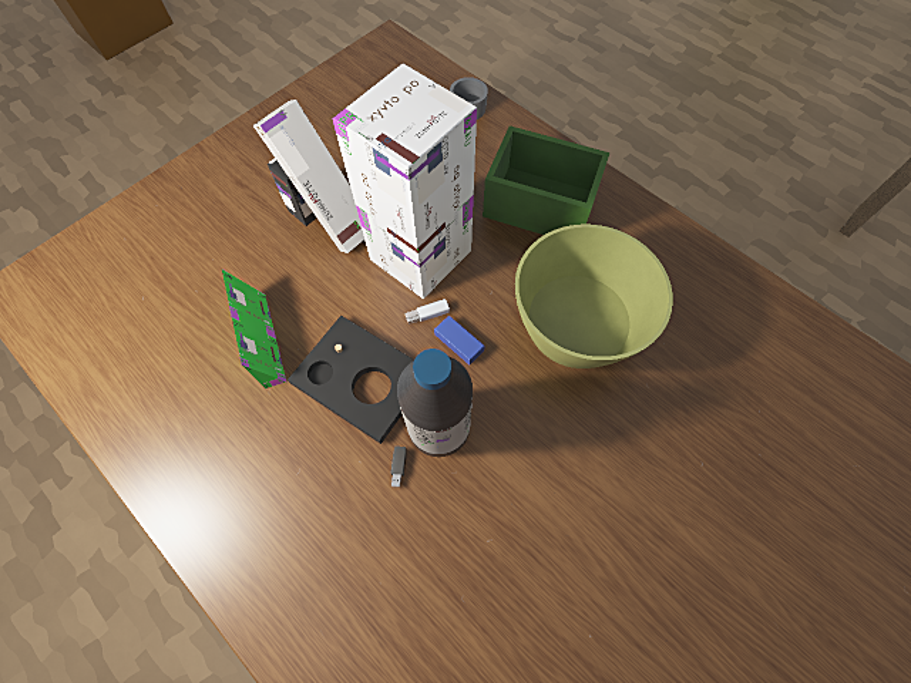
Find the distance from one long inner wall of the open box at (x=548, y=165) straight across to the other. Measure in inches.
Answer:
3.0
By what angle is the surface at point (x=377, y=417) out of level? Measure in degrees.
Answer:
0
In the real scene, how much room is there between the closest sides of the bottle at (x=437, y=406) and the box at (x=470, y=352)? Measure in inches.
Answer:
1.8
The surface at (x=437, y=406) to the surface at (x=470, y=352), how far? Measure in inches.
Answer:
6.5
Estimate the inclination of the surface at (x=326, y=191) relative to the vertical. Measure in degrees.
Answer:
35
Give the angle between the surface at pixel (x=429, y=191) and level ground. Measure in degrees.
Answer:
90
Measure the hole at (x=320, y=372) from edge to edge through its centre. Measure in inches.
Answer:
1.1
